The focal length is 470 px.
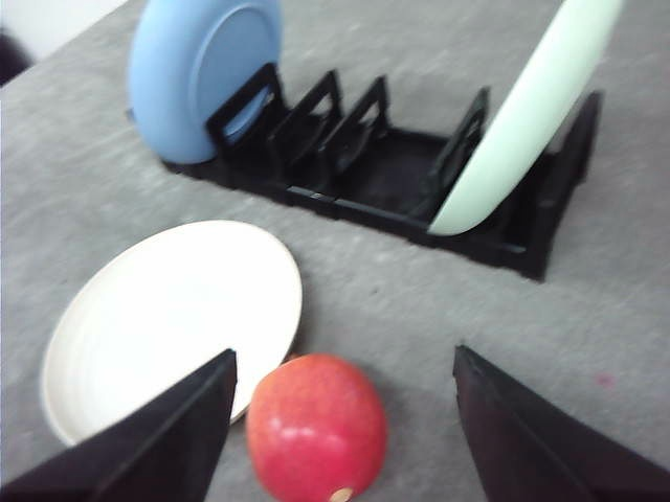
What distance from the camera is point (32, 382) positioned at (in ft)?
1.265

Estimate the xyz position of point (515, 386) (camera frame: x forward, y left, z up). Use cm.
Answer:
(10.2, -3.7, -2.9)

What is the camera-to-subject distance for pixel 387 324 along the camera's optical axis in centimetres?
34.1

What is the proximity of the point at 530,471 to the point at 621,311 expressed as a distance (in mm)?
269

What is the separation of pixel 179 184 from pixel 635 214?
0.422 metres

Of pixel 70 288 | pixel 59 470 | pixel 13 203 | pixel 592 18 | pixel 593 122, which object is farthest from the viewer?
pixel 13 203

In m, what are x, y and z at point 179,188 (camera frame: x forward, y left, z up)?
(0.499, 0.173, 0.064)

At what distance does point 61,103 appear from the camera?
690mm

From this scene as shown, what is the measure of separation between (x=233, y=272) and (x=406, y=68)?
0.317 m

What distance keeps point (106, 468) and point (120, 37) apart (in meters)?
0.892

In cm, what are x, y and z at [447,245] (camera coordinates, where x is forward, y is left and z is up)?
(36.4, -7.9, 0.3)

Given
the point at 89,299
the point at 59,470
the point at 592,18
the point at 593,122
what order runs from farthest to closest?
the point at 89,299, the point at 593,122, the point at 592,18, the point at 59,470

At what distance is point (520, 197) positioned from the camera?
319 millimetres

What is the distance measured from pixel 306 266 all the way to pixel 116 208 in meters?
0.240

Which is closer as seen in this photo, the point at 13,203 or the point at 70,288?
the point at 70,288

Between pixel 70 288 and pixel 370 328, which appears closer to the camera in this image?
pixel 370 328

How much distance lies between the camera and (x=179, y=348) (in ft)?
1.215

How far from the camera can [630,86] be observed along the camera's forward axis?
1.458ft

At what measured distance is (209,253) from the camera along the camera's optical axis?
41.5cm

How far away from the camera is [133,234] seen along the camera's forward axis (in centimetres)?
47.0

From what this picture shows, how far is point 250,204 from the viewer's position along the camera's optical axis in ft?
1.508

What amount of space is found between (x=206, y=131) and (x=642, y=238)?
362mm

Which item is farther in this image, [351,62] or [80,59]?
[80,59]
